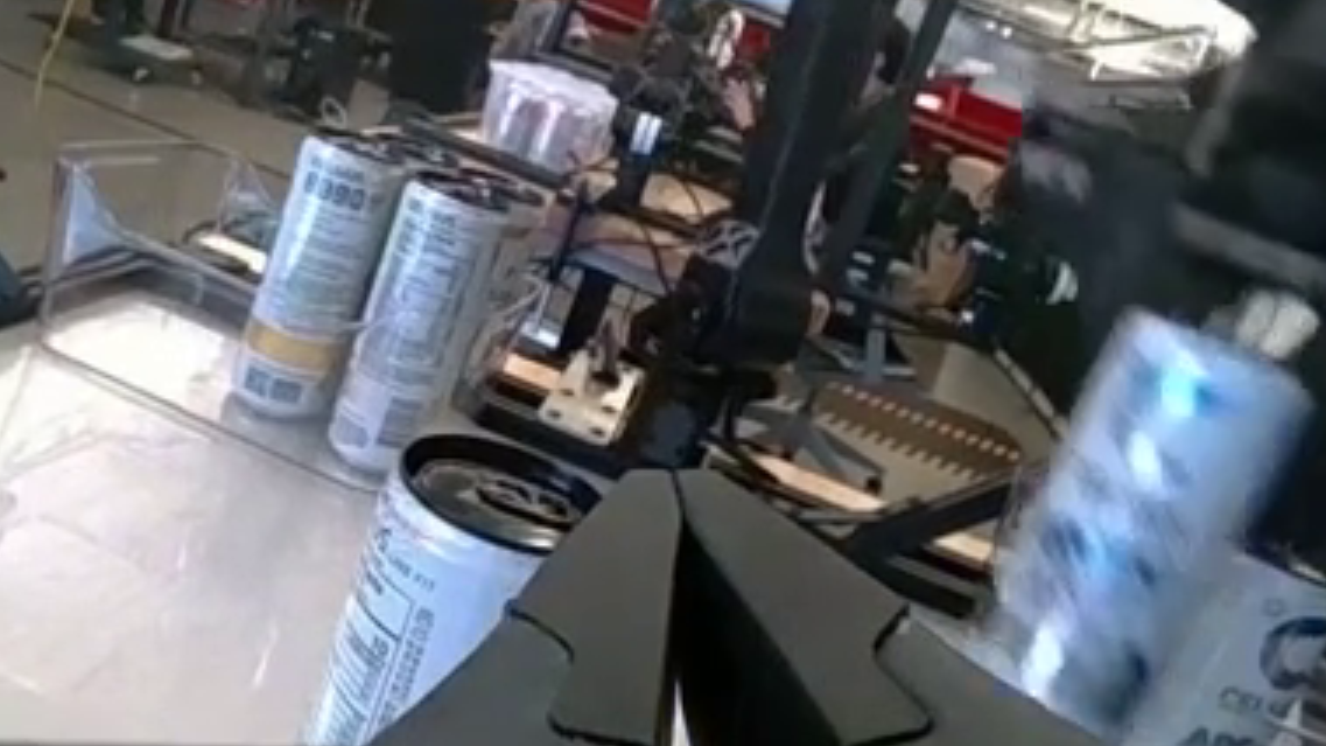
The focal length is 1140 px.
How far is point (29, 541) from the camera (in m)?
0.454
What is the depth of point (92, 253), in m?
0.685
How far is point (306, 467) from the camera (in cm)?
59.6
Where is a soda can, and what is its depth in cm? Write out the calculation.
Position in the image: (337, 218)
Edges: (275, 413), (361, 139)
Size in the image = √((361 − 275)² + (413 − 139)²) = 287 px
Real size ≈ 15.7 cm
Depth = focal length × real size / size in the image = 1140 × 15.7 / 287 = 62.4 cm
